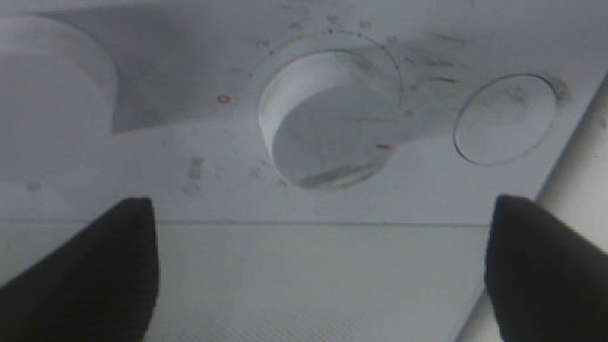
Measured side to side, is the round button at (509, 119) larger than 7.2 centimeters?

No.

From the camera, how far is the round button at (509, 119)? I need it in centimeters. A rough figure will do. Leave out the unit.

19

